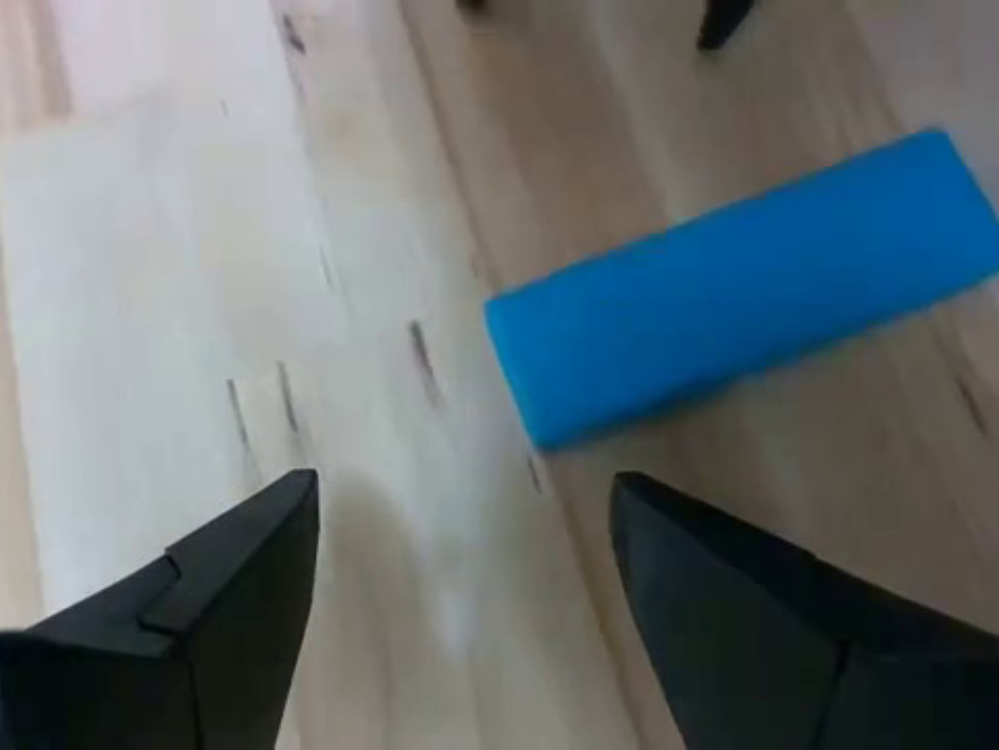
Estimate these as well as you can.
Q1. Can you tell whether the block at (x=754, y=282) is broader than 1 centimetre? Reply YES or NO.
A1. YES.

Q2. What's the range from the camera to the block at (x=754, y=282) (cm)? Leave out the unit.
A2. 10.7

